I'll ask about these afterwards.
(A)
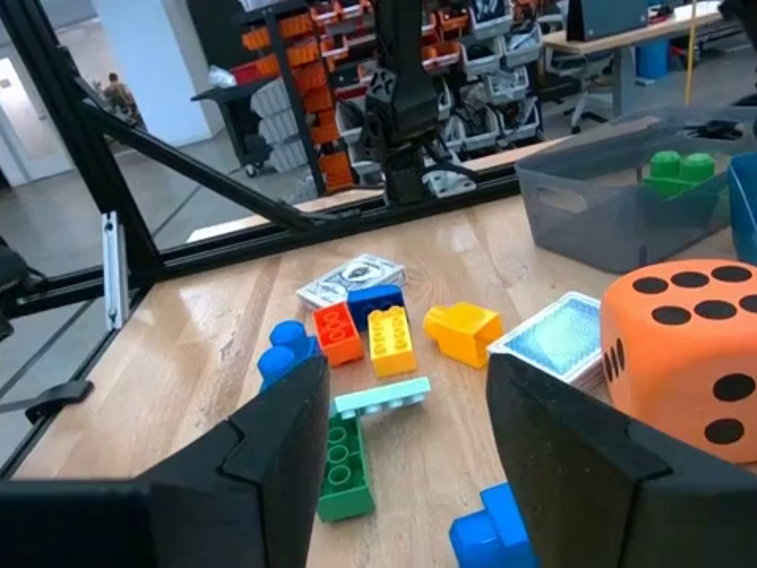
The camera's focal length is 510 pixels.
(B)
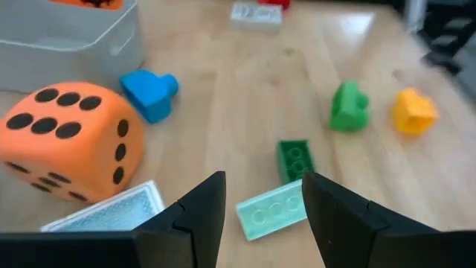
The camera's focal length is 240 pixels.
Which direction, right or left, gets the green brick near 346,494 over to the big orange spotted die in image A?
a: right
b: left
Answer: a
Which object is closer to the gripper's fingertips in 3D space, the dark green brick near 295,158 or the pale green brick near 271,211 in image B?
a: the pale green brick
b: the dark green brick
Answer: a
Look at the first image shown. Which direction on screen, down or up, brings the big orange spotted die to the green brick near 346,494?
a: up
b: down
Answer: b
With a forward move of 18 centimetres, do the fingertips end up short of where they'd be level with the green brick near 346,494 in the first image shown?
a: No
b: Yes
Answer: a
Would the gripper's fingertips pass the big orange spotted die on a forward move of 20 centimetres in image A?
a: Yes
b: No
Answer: a
